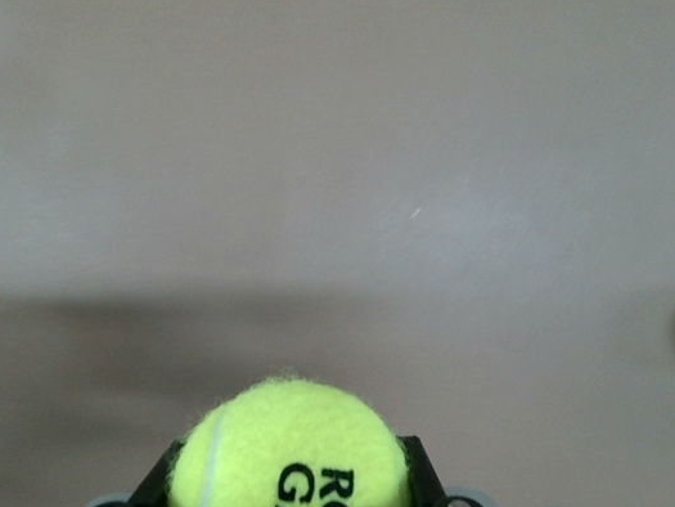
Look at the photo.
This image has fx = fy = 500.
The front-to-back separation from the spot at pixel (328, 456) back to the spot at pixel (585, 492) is 27.9 centimetres.
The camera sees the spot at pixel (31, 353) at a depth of 42.9 centimetres.
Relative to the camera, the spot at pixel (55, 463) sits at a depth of 42.4 centimetres.
